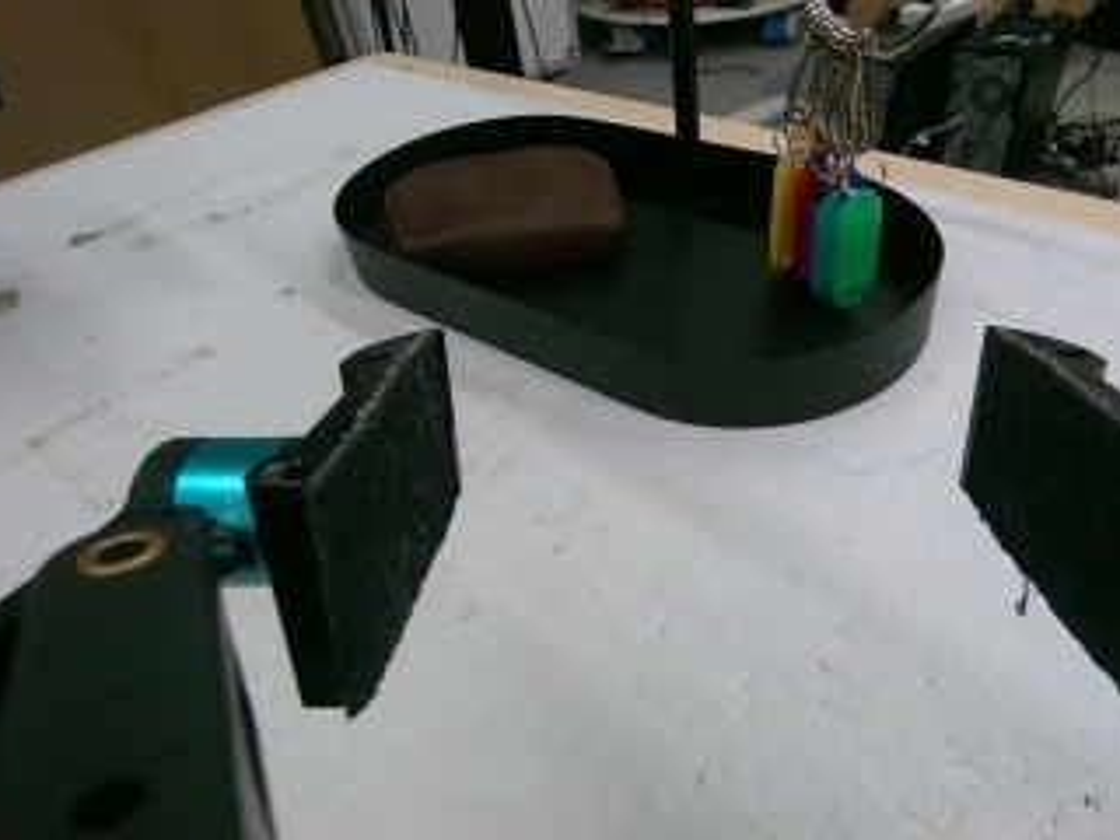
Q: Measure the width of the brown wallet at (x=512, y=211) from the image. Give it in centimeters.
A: I'd estimate 10 centimeters.
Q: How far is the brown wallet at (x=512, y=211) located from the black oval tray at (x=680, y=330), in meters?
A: 0.10 meters
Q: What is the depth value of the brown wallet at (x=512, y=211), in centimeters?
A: The brown wallet at (x=512, y=211) sits about 34 centimeters away.
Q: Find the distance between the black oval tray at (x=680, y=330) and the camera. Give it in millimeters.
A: It's about 310 millimeters away.
